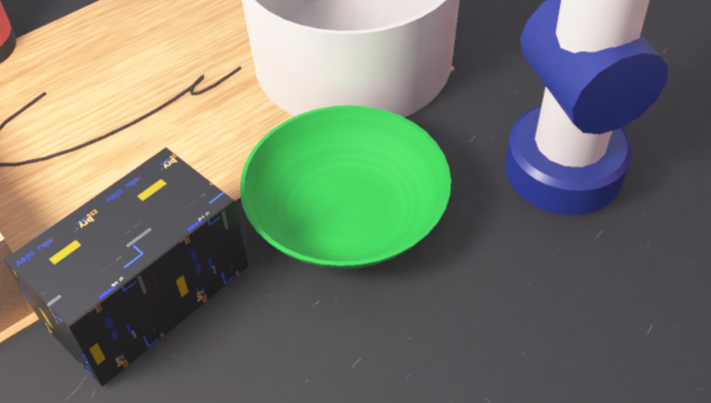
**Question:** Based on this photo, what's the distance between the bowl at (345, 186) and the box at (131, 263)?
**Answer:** 18.2 centimeters.

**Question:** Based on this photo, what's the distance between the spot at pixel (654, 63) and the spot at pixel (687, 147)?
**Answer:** 15.6 centimeters.

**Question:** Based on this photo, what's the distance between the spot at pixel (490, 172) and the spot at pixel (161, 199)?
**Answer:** 24.5 centimeters.

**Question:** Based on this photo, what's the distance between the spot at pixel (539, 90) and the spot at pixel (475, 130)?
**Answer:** 7.0 centimeters.

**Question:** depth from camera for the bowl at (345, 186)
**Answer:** 61.3 centimeters.

